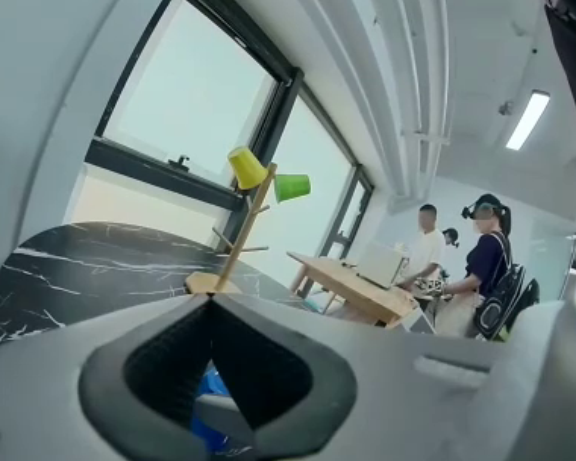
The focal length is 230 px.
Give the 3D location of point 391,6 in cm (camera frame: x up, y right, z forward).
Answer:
(94.8, 56.8, 76.9)

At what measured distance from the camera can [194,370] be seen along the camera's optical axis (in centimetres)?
9.1

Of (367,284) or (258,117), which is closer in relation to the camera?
(258,117)

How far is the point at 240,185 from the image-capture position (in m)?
0.493

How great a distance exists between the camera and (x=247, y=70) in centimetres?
102.6

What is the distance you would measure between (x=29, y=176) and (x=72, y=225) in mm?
167

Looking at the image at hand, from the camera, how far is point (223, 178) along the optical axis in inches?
47.71

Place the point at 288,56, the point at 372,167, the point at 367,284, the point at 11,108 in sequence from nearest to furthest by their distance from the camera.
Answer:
the point at 11,108, the point at 288,56, the point at 367,284, the point at 372,167

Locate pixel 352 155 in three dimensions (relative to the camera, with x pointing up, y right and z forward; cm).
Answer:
(78.3, 72.6, 249.0)

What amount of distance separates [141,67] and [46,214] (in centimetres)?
67.5

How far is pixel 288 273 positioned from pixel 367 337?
92.87 inches

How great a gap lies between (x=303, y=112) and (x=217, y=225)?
1.011 meters

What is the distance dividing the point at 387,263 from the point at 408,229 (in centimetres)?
270.8

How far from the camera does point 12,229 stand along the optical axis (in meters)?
0.277

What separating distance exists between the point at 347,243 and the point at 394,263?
191.6cm

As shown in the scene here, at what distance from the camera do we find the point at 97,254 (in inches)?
15.03

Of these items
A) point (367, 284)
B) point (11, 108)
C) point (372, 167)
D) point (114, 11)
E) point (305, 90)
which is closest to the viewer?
point (11, 108)

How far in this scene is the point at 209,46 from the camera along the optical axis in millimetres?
792

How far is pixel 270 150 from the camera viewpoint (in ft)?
4.136

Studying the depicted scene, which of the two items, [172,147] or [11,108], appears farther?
[172,147]

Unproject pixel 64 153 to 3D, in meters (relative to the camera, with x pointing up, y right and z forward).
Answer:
(0.148, -0.466, 0.314)

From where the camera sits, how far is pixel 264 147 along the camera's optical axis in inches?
48.75

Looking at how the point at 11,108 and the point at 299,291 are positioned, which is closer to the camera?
the point at 11,108
